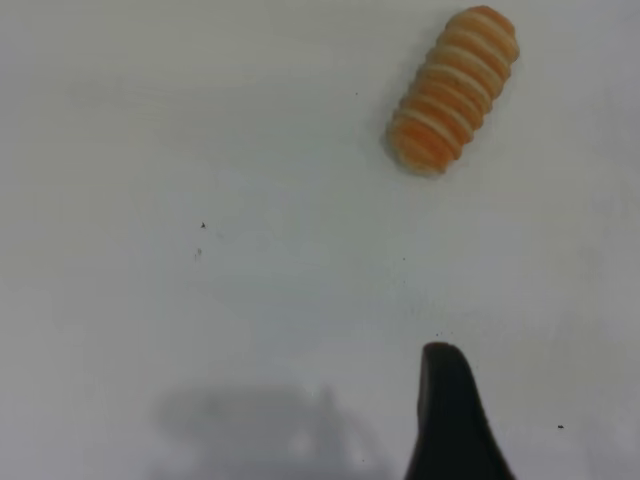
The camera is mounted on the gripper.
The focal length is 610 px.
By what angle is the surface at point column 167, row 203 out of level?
0 degrees
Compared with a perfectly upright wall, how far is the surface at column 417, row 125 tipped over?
73 degrees
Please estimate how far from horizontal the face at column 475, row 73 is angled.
15 degrees
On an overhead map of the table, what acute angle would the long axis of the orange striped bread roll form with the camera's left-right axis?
60 degrees
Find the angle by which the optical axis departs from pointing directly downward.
16 degrees
